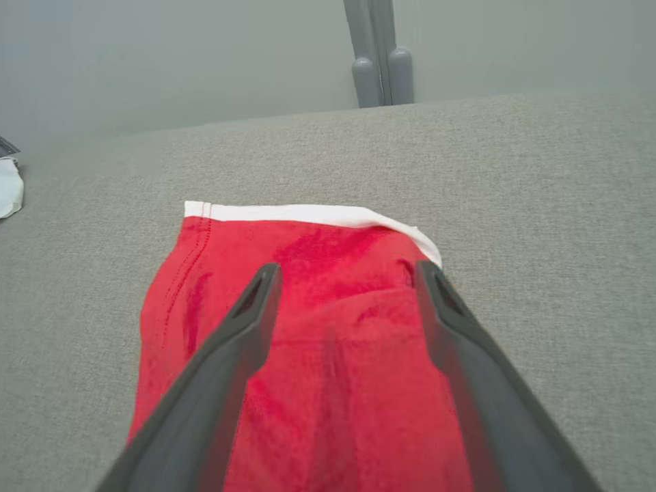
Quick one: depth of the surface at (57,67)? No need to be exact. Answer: 67 centimetres.
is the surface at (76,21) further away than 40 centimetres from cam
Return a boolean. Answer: True
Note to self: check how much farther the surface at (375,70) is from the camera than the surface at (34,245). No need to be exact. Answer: 27 centimetres.
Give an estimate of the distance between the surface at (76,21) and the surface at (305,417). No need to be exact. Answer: 78 centimetres.
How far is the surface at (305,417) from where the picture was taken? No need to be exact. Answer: 18 centimetres.
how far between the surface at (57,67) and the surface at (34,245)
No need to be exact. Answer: 56 centimetres.
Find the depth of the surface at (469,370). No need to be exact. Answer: 7 centimetres.
